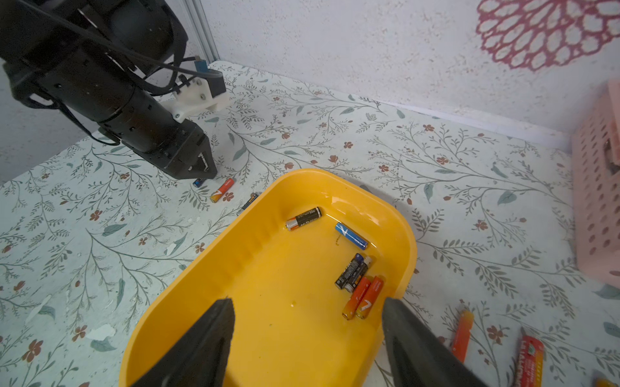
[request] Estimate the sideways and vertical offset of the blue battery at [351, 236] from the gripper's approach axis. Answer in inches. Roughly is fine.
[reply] To center the blue battery at [351, 236] on the tool axis, the gripper moves 2 inches to the right and 3 inches down.
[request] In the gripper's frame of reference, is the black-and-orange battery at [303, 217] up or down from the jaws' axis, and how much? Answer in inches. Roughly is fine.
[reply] The gripper's vertical error to the black-and-orange battery at [303, 217], expressed in its own frame, is 3 inches down.
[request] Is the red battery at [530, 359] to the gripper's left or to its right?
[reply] The red battery at [530, 359] is positioned to the gripper's right.
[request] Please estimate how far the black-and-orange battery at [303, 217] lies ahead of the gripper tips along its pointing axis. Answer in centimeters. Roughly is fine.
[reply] To be level with the black-and-orange battery at [303, 217], the gripper must still advance 18 centimeters.
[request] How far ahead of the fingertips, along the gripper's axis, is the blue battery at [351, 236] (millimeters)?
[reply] The forward offset of the blue battery at [351, 236] from the gripper's fingertips along the gripper's axis is 154 millimeters.
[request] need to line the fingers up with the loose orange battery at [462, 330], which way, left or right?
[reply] From the hand's current position, the loose orange battery at [462, 330] is to the right.
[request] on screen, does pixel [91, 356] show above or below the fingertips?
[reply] Pixel [91, 356] appears below the fingertips in the shot.
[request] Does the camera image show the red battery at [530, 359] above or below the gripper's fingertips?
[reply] The red battery at [530, 359] appears below the gripper's fingertips in the camera image.
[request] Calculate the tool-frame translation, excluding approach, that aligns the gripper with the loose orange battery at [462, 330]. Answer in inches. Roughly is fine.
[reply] In the gripper's frame, pointing the fingers straight at the loose orange battery at [462, 330] calls for a shift of 6 inches to the right and 5 inches down.
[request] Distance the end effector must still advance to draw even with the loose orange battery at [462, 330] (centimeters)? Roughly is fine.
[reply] In the pointing direction, the distance still to close between the jaws and the loose orange battery at [462, 330] is 7 centimeters.
